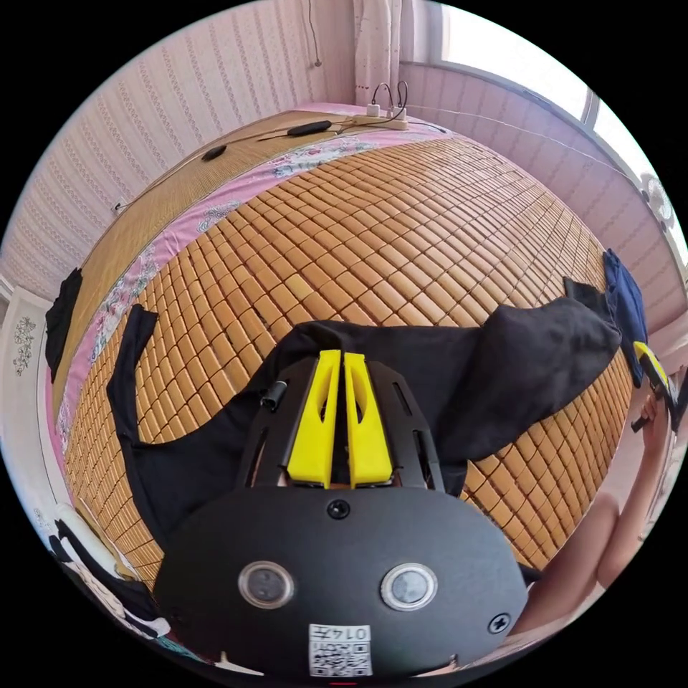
<question>Which has more distance from the camera: the spot at <305, 191> or the spot at <238, 331>?</question>
<answer>the spot at <305, 191></answer>
<question>Which has more distance from the camera: the spot at <392, 172> or the spot at <183, 326>?</question>
<answer>the spot at <392, 172></answer>
<question>Which has more distance from the camera: the spot at <491, 414> or the spot at <374, 285>?</question>
<answer>the spot at <374, 285></answer>
<question>depth from camera for the spot at <466, 277>
Answer in millimeters. A rough figure will do. Don't use digits.</question>
<answer>two hundred thirty-eight millimetres</answer>
<question>What is the distance between the spot at <374, 285> and the spot at <392, 172>, measured point to point? Answer in millimeters. A rough figure will do. Don't use digits.</question>
<answer>three hundred nineteen millimetres</answer>
